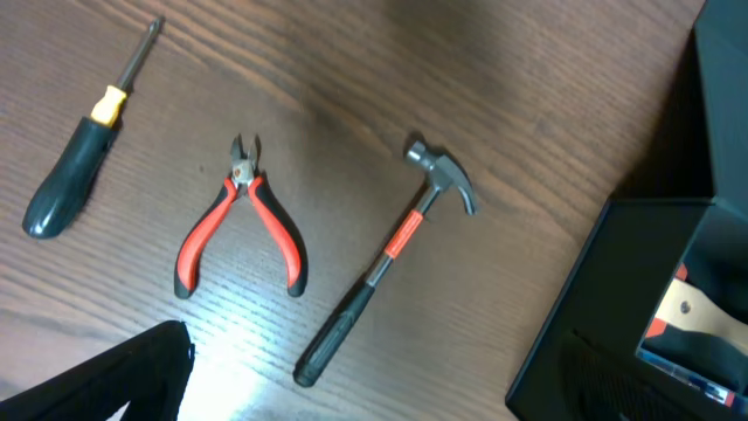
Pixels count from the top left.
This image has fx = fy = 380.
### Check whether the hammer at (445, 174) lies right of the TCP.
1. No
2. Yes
2

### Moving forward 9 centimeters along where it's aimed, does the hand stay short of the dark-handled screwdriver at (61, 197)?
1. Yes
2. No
1

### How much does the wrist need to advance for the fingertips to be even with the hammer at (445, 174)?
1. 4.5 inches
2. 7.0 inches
2

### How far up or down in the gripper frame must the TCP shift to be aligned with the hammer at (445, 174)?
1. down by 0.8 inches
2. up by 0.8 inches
1

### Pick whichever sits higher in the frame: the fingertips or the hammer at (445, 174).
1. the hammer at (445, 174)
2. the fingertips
1

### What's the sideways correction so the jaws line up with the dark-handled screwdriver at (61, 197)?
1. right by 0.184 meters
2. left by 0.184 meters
2

